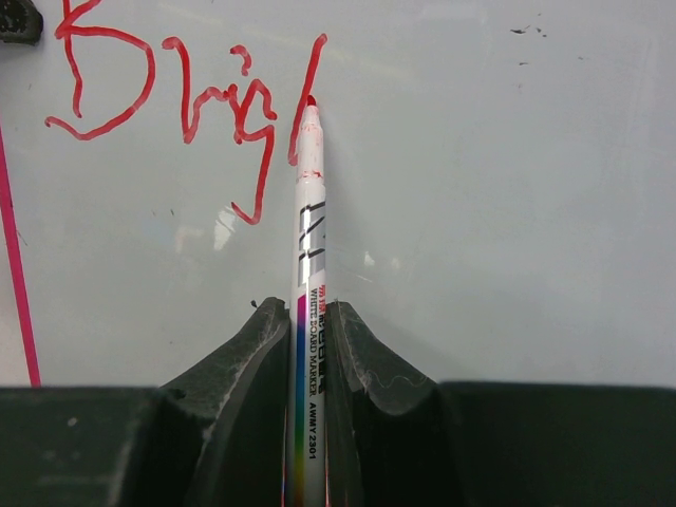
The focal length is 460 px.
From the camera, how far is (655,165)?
0.148 meters

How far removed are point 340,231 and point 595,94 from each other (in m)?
0.093

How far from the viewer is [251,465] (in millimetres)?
60

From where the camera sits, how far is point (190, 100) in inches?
6.44

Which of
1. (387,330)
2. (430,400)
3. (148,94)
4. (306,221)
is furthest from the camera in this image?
(387,330)

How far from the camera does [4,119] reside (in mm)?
177

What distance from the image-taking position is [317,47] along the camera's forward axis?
0.151 meters

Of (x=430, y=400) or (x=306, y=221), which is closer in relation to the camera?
(x=430, y=400)

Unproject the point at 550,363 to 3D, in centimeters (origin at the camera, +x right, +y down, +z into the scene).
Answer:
(8.2, 4.3, 18.1)

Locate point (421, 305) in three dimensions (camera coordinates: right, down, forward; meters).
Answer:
(0.032, 0.020, 0.181)

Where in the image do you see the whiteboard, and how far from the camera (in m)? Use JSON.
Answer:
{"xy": [558, 211], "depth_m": 0.158}

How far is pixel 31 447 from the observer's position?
29 millimetres

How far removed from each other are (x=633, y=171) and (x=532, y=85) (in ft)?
0.141

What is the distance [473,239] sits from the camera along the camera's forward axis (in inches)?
6.57

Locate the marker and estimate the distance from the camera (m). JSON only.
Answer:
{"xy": [307, 232], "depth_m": 0.130}

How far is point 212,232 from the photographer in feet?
0.601

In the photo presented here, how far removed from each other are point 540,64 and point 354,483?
136 mm

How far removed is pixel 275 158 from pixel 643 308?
5.60 inches

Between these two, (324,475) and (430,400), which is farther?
(324,475)
